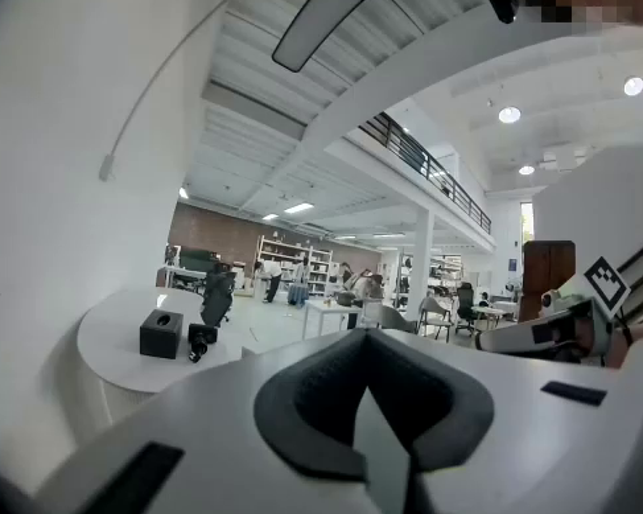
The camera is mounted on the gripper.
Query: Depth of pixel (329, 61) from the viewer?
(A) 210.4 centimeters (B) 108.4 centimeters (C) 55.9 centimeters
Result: B
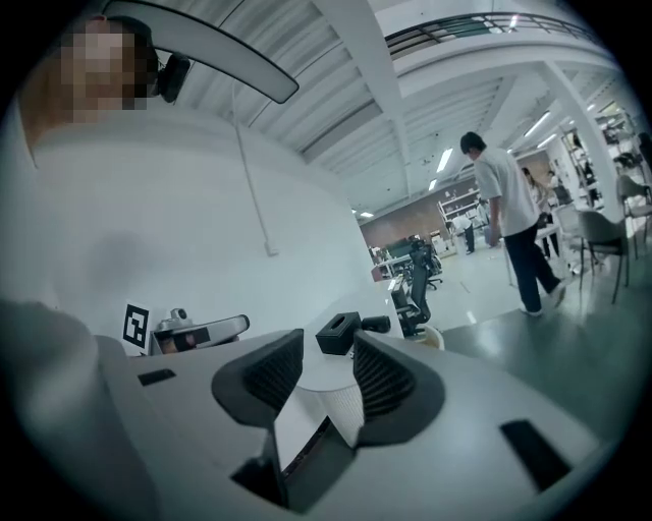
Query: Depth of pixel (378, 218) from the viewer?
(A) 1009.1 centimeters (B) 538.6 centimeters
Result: B
